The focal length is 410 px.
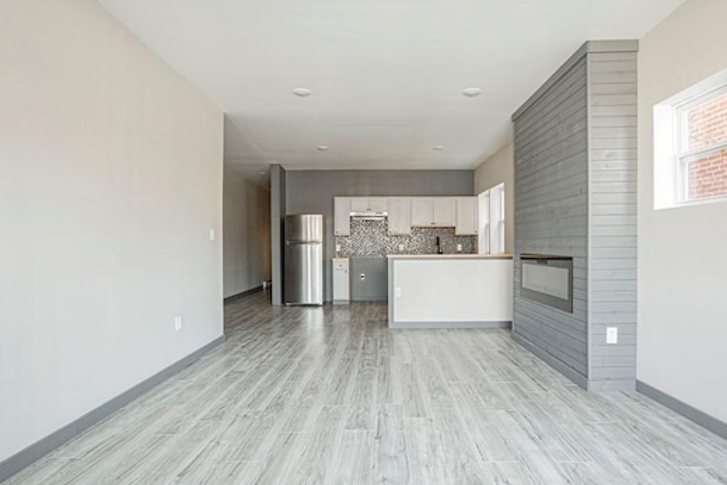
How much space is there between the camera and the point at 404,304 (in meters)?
5.32

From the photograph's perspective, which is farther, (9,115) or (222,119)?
(222,119)

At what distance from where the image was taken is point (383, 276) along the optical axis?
26.7ft

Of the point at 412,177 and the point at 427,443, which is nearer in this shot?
the point at 427,443

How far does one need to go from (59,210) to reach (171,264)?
1.21 metres

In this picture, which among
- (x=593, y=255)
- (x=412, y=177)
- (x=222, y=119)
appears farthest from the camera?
(x=412, y=177)

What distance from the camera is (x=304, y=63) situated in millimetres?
3333

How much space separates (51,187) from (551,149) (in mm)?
3597

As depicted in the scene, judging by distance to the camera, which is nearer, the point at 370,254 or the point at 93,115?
the point at 93,115

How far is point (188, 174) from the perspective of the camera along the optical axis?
3704 millimetres

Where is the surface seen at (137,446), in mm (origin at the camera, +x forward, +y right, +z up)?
(2132, -1172, -1066)

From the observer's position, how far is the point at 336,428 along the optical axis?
2311 mm

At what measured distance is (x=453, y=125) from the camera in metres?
5.11

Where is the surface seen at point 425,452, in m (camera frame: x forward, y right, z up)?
(2.01, 0.31, -1.05)

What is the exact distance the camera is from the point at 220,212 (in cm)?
447

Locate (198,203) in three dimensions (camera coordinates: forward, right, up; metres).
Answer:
(3.89, -1.53, 0.35)

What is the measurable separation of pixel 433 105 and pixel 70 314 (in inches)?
143

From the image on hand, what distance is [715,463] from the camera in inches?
72.8

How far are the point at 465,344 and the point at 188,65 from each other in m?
3.67

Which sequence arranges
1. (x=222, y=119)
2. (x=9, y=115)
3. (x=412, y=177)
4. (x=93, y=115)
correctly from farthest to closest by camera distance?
1. (x=412, y=177)
2. (x=222, y=119)
3. (x=93, y=115)
4. (x=9, y=115)

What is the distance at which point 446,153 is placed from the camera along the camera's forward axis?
6.68 m

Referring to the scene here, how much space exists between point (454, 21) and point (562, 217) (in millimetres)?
1750

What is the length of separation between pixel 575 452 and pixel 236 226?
26.0 feet
